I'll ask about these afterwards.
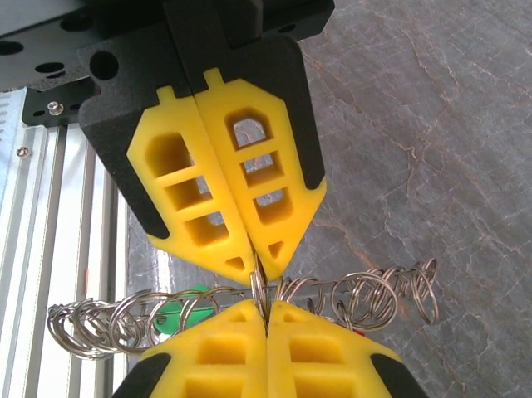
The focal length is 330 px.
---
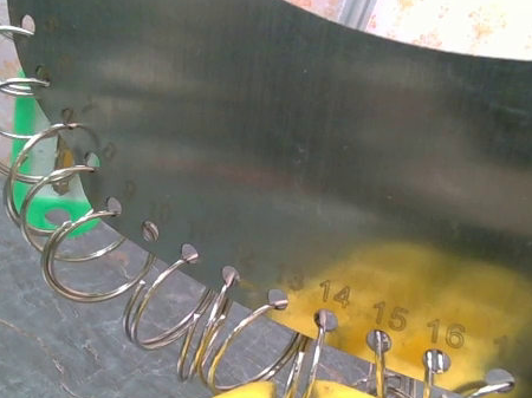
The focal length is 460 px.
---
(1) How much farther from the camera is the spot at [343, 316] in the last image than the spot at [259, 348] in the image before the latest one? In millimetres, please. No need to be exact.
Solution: 31 mm
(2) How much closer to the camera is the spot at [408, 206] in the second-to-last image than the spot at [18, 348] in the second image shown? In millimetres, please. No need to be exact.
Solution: 86 mm
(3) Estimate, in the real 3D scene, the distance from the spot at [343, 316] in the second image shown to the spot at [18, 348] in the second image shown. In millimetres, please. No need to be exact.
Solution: 322 mm
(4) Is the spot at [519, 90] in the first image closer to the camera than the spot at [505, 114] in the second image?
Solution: No
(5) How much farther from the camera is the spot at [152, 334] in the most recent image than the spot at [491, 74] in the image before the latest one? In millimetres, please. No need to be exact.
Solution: 89 mm
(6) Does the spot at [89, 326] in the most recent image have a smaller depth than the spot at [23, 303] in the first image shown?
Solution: No
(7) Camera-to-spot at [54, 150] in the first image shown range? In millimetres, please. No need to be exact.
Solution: 299 mm
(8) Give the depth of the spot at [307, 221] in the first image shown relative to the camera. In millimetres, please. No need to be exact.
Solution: 96 mm
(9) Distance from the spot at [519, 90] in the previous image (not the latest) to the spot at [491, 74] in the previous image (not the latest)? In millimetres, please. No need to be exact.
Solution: 28 mm
